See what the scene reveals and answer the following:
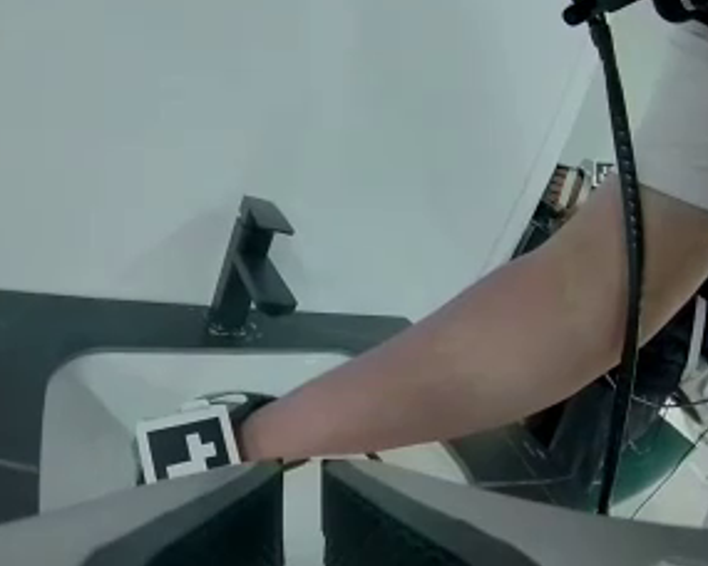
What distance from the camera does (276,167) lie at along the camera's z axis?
1.577 ft

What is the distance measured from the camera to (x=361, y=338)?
63.3cm

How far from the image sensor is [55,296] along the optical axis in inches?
15.45

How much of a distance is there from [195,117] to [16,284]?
305mm

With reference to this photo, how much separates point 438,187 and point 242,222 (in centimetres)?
38.2

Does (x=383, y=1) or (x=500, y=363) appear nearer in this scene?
(x=500, y=363)

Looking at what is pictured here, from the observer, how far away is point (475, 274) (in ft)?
2.840

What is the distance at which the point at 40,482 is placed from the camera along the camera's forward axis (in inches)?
8.17

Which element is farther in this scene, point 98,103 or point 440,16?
point 440,16

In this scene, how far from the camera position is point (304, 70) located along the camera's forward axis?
1.426 feet

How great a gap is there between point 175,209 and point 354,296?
0.355 metres

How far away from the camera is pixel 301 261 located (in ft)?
1.907

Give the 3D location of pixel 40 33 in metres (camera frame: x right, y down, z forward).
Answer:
(-0.305, -0.256, 0.257)

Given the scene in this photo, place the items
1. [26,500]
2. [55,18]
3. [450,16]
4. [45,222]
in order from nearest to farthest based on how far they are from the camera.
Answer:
1. [26,500]
2. [55,18]
3. [45,222]
4. [450,16]

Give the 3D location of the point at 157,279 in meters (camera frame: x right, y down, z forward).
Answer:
(-0.264, -0.005, 0.464)

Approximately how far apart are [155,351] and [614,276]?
44.1cm

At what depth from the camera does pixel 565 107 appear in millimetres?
754

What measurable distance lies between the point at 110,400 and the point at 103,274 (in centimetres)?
16.4

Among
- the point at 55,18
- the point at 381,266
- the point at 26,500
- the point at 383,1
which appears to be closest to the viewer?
the point at 26,500

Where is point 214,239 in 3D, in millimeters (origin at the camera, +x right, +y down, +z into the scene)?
(-188, -60, 483)

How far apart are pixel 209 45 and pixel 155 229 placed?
9.13 inches

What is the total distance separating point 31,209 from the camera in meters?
0.331

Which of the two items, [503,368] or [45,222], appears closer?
[503,368]
